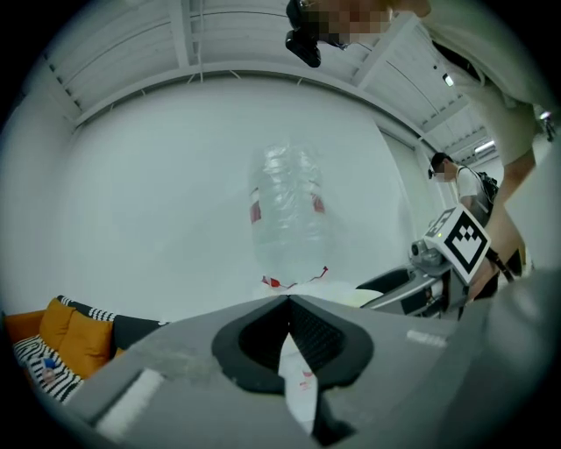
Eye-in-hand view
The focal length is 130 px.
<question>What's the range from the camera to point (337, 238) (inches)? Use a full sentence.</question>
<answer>Point (337, 238) is at a depth of 29.1 in.</answer>
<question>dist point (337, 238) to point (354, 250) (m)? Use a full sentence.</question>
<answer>The vector from point (337, 238) to point (354, 250) has a length of 0.146 m.</answer>
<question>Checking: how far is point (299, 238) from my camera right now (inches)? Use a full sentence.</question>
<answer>The camera is separated from point (299, 238) by 13.1 in.</answer>
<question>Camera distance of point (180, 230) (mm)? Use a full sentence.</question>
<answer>Relative to the camera, point (180, 230) sits at a depth of 581 mm.</answer>
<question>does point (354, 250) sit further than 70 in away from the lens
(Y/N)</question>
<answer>N</answer>
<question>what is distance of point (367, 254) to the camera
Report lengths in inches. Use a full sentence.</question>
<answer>From the viewpoint of this photo, point (367, 254) is 30.2 in away.</answer>
